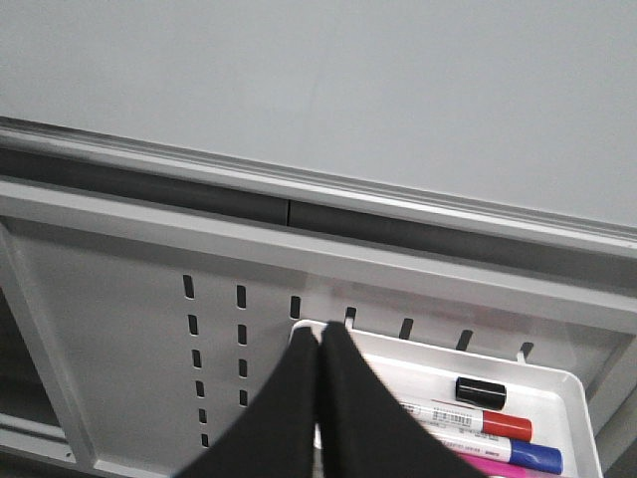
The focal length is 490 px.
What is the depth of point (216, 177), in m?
0.28
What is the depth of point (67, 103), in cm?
27.6
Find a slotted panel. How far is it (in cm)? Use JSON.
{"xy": [120, 300], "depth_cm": 38.1}
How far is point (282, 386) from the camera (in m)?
0.08
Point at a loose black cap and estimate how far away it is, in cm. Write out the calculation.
Location: (483, 391)
Endpoints: (478, 405), (482, 380)
Span in the image = √((482 − 478)² + (405 − 380)²) = 25 px
Actual span ≈ 1.7 cm
Distance from the camera = focal length × actual span ÷ span in the image = 490 × 1.7 ÷ 25 = 33.3 cm
